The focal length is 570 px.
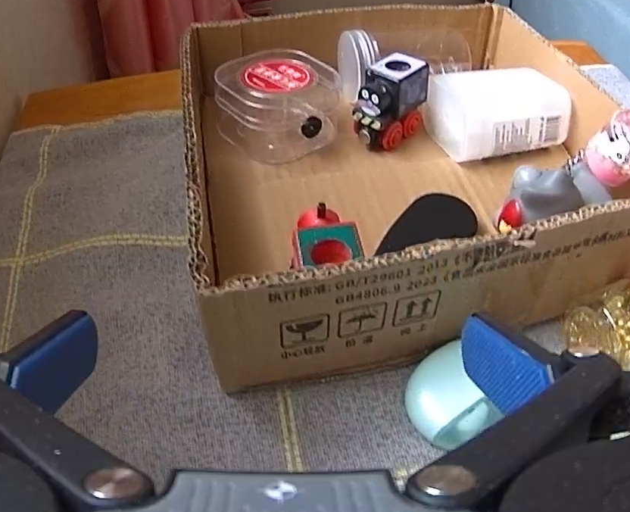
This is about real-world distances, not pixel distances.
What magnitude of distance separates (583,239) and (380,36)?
236 millimetres

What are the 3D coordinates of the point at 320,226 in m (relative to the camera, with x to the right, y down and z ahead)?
(0.003, -0.013, 0.254)

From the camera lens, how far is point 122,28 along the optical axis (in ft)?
2.224

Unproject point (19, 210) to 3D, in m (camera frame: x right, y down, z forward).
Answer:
(-0.195, -0.026, 0.338)

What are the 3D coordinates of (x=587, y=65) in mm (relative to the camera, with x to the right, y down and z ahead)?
(272, -178, 488)

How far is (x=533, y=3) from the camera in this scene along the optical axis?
1.140 m

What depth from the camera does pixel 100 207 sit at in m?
0.338

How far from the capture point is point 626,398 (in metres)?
0.084

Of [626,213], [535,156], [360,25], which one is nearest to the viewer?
[626,213]

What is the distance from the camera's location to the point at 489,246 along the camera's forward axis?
22.2 centimetres

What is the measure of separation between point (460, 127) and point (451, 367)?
0.157m

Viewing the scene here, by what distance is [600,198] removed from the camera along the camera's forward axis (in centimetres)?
28.4

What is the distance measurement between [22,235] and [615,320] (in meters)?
0.341

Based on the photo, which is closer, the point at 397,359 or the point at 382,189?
the point at 397,359

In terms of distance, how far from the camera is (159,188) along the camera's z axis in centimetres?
34.9

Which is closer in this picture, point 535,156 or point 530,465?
point 530,465

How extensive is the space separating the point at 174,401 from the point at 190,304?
0.059m

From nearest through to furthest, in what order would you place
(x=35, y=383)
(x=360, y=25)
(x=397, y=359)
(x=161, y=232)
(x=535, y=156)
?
(x=35, y=383), (x=397, y=359), (x=161, y=232), (x=535, y=156), (x=360, y=25)

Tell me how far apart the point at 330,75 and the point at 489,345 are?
27.4cm

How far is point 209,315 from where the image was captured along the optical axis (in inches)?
8.33

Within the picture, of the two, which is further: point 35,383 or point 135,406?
point 135,406

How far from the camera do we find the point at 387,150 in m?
0.368

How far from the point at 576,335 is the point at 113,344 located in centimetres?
23.4
